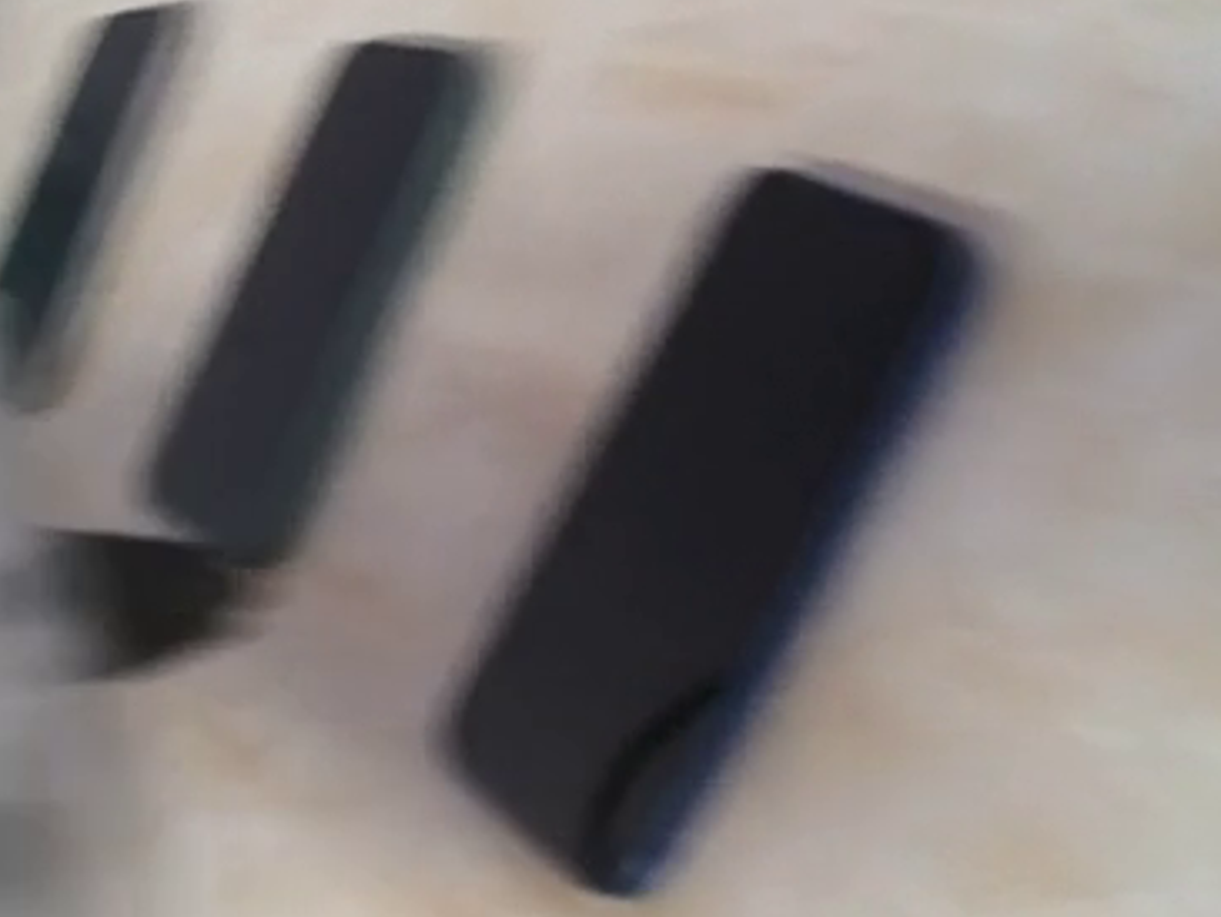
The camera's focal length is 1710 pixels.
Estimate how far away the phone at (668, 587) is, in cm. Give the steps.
Actual size: about 14.8 cm
Edge pixels: (529, 839), (888, 193)
Size in pixels = sqrt((888 - 529)^2 + (839 - 193)^2) = 739 px
Depth = focal length * actual size / size in pixels = 1710 * 14.8 / 739 = 34.2 cm
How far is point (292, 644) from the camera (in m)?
0.42
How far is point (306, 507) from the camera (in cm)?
43.7
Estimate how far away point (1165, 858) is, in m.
0.26
